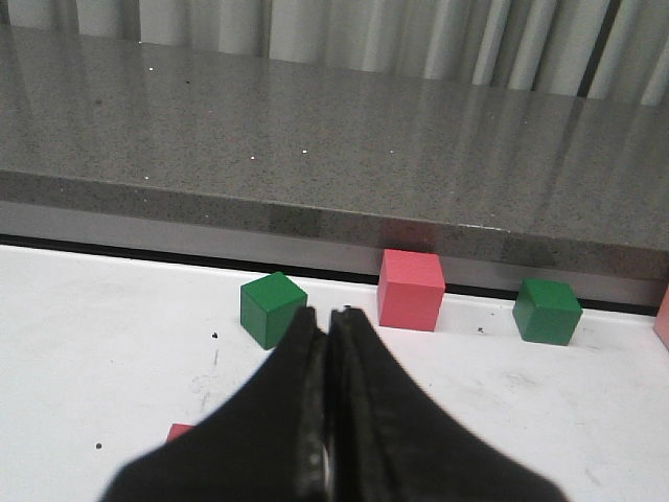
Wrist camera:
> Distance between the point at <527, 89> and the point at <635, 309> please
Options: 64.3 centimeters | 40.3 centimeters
64.3 centimeters
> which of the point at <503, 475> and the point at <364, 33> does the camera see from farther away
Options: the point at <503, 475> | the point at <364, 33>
the point at <364, 33>
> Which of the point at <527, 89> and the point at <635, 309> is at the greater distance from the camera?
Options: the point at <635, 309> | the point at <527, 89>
the point at <527, 89>
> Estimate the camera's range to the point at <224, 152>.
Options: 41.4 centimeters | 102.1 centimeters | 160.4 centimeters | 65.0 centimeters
65.0 centimeters
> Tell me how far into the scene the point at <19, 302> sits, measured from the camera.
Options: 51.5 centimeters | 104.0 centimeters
51.5 centimeters
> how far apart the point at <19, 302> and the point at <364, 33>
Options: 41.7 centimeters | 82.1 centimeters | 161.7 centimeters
82.1 centimeters
